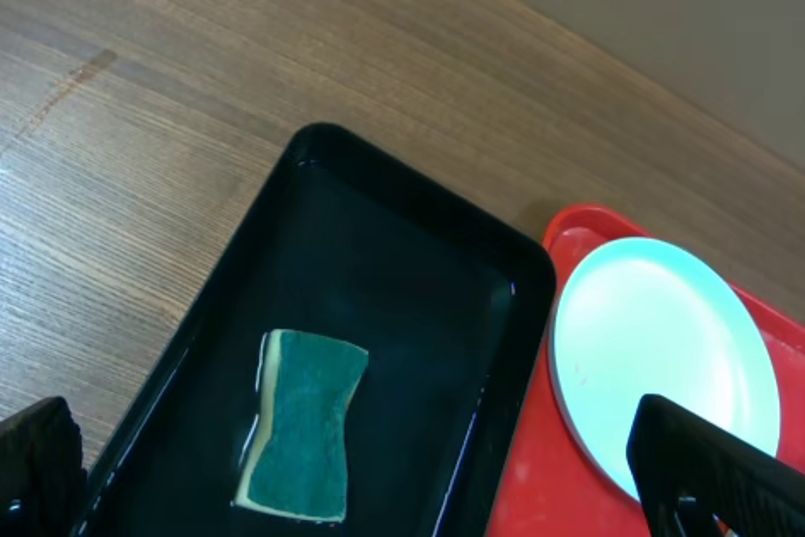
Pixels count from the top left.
[request] Where would the red tray seen at (556, 500) land, top or bottom, once the image is given a quarter-turn clockwise?
[reply] Bottom.
[request] Where would you grab the plate seen at (655, 334), its left or right side, to pull it in toward the middle of the image?
[reply] Left.
